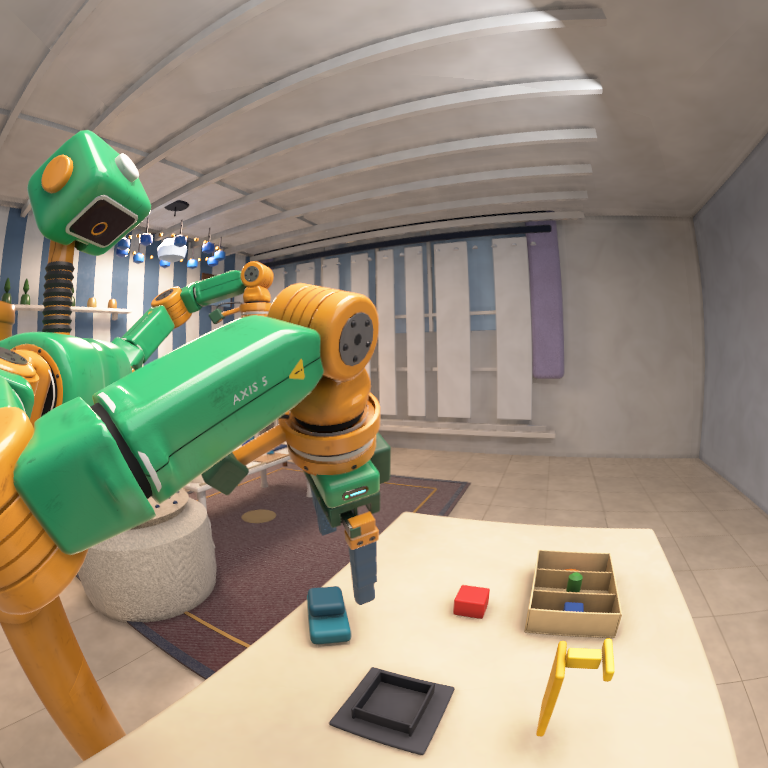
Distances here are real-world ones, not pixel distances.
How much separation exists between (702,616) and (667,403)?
10.186 feet

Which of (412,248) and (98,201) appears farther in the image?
(412,248)

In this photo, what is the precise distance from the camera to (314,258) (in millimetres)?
5027

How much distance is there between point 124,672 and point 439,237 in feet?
15.188

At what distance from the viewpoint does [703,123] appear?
5.303 feet

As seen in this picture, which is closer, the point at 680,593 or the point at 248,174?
the point at 680,593

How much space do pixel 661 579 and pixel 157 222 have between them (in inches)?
186.40

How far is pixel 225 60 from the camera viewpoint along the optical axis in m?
1.452

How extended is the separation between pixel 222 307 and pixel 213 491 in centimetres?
281.1

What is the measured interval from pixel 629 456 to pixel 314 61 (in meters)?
4.610

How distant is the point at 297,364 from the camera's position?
192 millimetres

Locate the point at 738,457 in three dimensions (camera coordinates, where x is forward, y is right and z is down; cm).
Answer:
(245.2, 314.8, 65.3)

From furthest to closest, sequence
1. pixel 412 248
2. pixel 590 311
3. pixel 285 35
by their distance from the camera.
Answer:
pixel 412 248
pixel 590 311
pixel 285 35

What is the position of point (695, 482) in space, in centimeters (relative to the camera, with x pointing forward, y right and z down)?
(275.6, 287.1, 90.8)

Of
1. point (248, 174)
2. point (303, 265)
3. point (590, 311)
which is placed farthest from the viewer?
point (303, 265)

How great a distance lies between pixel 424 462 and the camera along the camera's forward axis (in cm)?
423.3

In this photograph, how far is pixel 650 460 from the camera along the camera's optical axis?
3618mm

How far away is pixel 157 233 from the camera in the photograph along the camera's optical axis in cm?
387.4

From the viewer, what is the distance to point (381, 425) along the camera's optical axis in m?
4.864

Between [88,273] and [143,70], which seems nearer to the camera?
[143,70]

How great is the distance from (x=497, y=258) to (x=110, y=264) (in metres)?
4.263

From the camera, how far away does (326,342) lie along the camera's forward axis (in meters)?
0.203

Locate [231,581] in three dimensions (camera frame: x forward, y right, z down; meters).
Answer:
(1.781, -0.799, 1.035)
